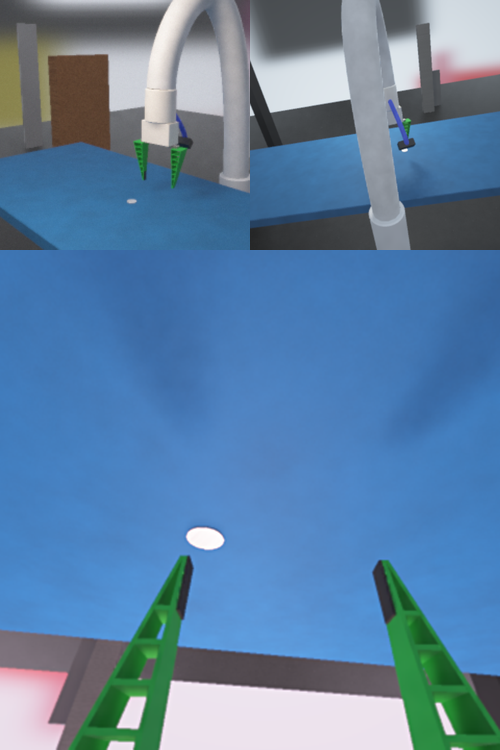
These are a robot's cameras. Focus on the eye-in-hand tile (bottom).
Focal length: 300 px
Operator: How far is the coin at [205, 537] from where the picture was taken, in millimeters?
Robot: about 197 mm
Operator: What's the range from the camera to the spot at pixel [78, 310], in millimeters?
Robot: about 105 mm
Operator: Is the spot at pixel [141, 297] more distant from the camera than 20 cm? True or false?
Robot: false
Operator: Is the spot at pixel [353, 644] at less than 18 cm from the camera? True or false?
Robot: false
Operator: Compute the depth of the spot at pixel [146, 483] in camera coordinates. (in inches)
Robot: about 6.5 in
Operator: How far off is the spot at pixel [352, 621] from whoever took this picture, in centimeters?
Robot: about 29.6 cm
